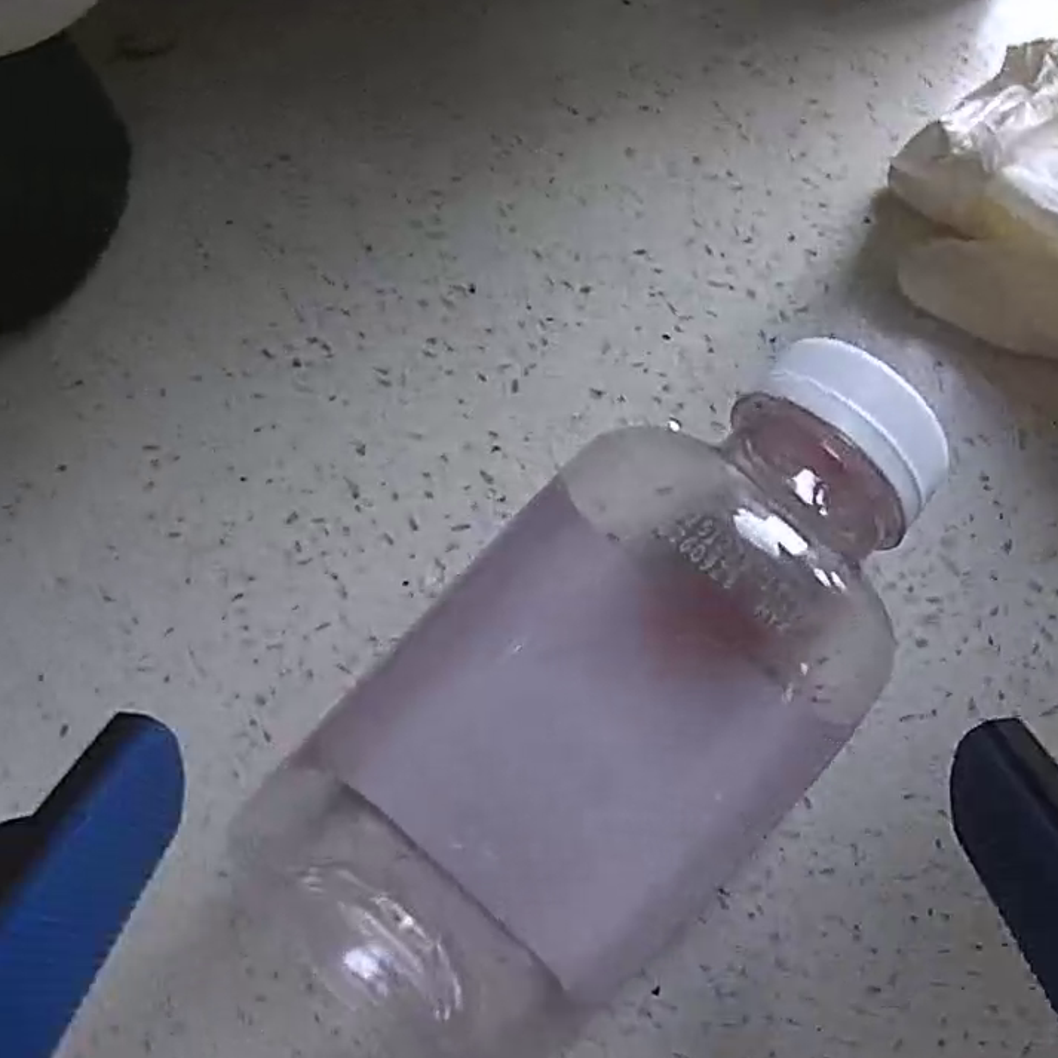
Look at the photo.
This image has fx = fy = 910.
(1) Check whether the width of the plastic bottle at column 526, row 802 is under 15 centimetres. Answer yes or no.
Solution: yes
